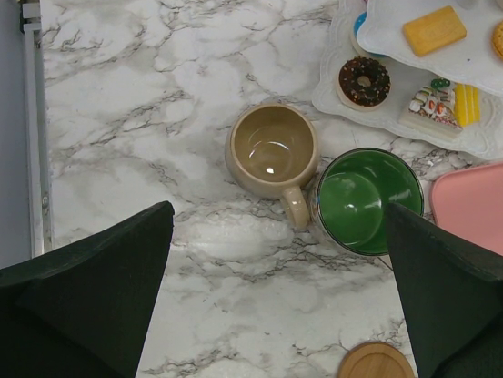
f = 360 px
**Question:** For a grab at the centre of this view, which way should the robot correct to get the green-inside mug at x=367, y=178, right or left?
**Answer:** right

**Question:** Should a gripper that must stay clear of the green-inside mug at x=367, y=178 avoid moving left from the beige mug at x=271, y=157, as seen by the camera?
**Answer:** no

